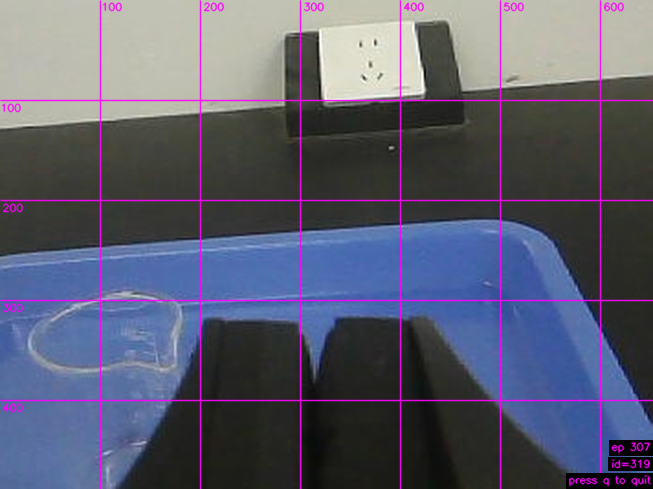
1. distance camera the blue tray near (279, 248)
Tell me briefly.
Around 19.8 inches.
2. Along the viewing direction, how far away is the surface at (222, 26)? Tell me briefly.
The camera is 31.5 inches from the surface at (222, 26).
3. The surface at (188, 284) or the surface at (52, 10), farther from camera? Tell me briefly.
My answer is the surface at (52, 10).
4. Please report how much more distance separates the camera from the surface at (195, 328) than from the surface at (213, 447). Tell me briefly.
by 15.9 inches
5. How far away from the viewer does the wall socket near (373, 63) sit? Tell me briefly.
Roughly 29.9 inches from the viewpoint.
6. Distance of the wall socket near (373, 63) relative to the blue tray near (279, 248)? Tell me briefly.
It's about 12.0 inches.
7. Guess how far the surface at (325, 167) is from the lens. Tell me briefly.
27.0 inches from the camera.
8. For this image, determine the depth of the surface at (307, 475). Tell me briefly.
3.4 inches, roughly.
